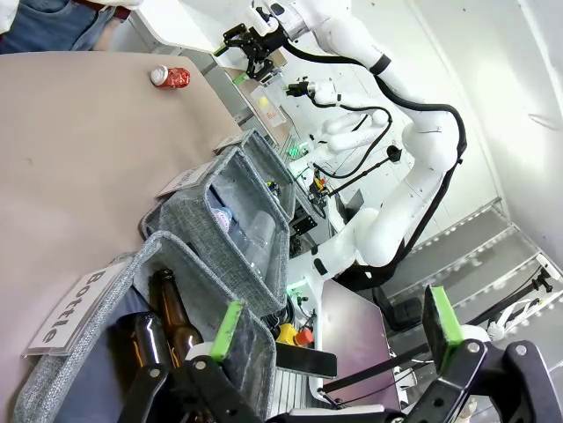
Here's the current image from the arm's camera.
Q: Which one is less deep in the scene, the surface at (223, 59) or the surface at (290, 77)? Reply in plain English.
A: The surface at (223, 59).
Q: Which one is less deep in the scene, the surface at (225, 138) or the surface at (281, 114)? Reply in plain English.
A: The surface at (225, 138).
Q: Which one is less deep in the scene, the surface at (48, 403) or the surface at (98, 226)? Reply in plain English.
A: The surface at (48, 403).
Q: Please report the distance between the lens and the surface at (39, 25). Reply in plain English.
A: Somewhere near 0.39 m.
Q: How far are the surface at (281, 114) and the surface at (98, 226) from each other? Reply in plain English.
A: Just about 2.01 m.
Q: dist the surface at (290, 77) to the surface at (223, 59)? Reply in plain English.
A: The distance is about 1.34 m.
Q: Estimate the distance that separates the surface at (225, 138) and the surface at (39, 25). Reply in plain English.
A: It's about 0.55 m.
